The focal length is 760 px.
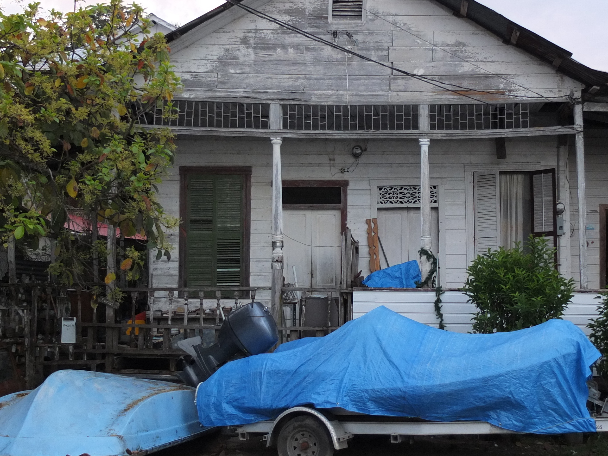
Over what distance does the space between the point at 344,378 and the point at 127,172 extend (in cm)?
337

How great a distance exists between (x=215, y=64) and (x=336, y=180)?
111 inches

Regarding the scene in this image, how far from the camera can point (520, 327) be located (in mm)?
9225

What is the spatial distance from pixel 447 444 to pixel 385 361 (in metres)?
1.89

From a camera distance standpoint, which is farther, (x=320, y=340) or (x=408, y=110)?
(x=408, y=110)

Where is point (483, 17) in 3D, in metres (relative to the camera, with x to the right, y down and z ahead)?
(2.85, -3.35, 11.99)

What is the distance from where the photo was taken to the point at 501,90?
471 inches

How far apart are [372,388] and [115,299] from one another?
490 centimetres

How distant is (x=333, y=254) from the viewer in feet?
43.8

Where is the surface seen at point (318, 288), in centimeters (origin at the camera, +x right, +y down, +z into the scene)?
(22, 90, 1134)

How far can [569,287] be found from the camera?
944 centimetres

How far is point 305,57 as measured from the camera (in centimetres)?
1232

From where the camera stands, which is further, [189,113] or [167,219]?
[189,113]

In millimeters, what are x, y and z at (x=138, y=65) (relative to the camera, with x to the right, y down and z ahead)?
(-1951, -1928, 9429)

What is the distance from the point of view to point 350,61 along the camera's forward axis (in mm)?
12301

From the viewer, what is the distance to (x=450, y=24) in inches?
486

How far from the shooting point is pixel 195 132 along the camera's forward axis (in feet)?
39.5

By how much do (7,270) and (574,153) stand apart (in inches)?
399

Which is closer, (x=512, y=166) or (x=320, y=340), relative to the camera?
(x=320, y=340)

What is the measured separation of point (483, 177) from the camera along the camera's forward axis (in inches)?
518

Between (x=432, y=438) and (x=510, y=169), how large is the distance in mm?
5680
